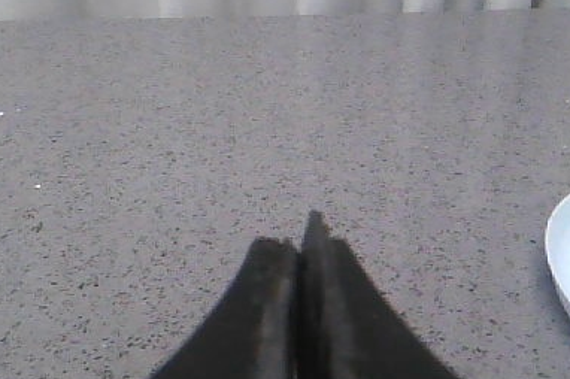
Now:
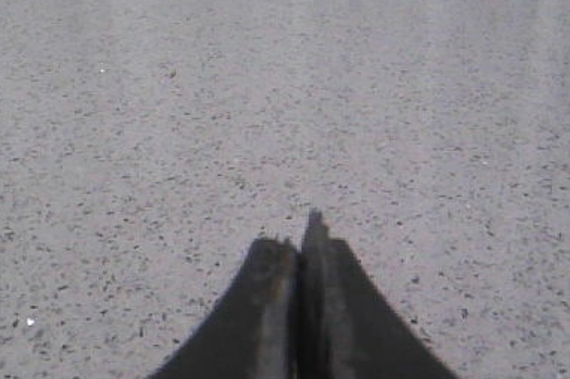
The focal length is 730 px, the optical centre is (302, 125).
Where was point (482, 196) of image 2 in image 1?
hidden
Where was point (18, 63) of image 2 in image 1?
out of view
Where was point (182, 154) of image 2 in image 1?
[53, 349]
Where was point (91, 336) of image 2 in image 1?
out of view
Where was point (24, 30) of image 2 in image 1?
out of view
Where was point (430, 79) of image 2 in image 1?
[290, 213]
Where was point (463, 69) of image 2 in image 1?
[320, 195]
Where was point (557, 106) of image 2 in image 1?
[401, 240]
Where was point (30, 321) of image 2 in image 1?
out of view
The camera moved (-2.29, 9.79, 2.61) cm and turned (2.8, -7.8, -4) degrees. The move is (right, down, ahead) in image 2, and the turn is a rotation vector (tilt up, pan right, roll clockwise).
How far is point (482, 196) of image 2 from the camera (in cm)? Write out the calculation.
Same point in image 1: hidden, so can't triangulate
Depth ≈ 28.6 cm
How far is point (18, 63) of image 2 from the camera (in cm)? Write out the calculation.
Same point in image 1: out of view, so can't triangulate
Depth ≈ 40.1 cm
